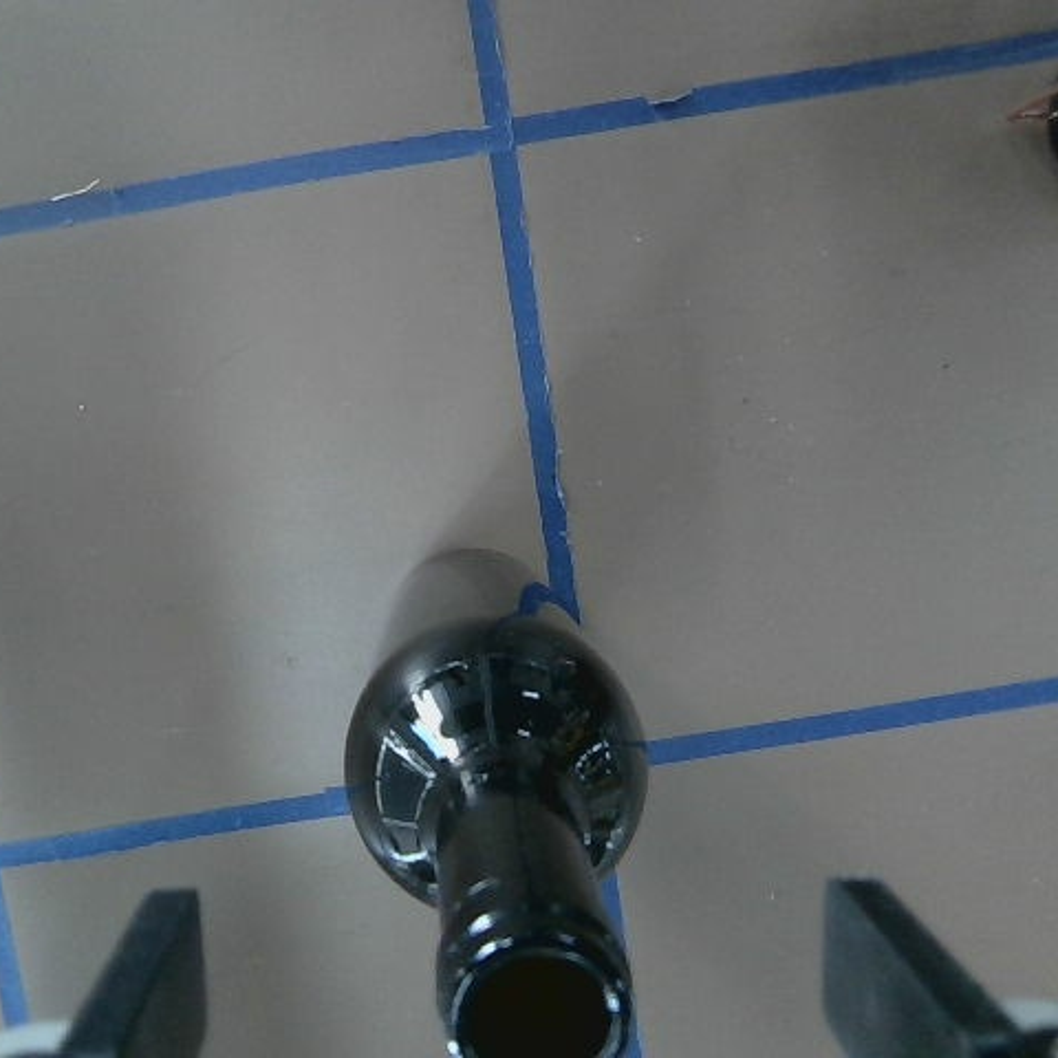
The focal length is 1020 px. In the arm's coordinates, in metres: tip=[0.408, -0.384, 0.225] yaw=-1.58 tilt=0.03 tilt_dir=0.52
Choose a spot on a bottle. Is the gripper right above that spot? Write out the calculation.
Bottle: at (497, 761)
Going straight down, the gripper lands at: (507, 905)
Error right in the picture ≈ 0.000 m
Error up in the picture ≈ 0.007 m
Picture right, in the arm's axes = (cos(yaw), sin(yaw)) = (cos(-1.58), sin(-1.58)) = (-0.009, -1.000)
Picture up, in the arm's axes = (-sin(yaw), cos(yaw)) = (1.000, -0.009)
Move = error right * picture right + error up * picture up = 0.000 * (-0.009, -1.000) + 0.007 * (1.000, -0.009) = (0.007, 0.000) m
Goal = tip + move = (0.408, -0.384) + (0.007, 0.000) = (0.415, -0.384) m
Length of the move = sqrt(0.007^2 + 0.000^2) = 0.007 m
Lined up (within 0.02 m)? 0.007 < 0.02, so yes
